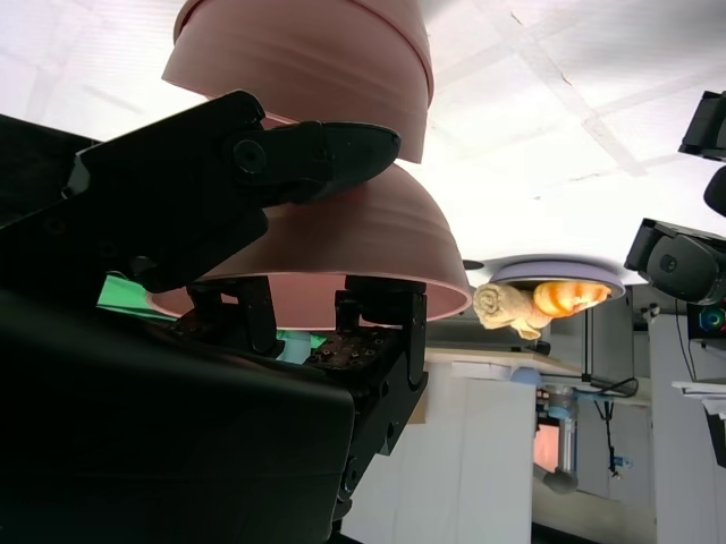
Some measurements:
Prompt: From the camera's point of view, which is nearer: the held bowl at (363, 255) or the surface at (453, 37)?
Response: the held bowl at (363, 255)

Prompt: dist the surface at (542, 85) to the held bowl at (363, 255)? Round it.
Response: 9 inches

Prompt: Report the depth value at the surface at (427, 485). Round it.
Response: 86 inches

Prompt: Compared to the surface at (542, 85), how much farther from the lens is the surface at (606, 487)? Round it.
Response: 132 inches

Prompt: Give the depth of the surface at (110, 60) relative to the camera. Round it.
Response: 12 inches

